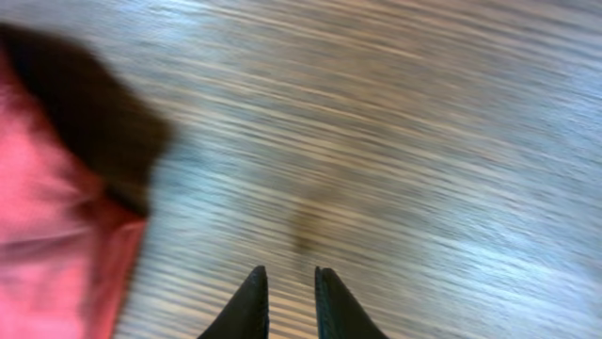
Which way must you shift to be aligned with the red cloth at (70, 234): left or right?
Left.
what is distance of the red cloth at (70, 234) to the camera
(in m)
0.097 meters.
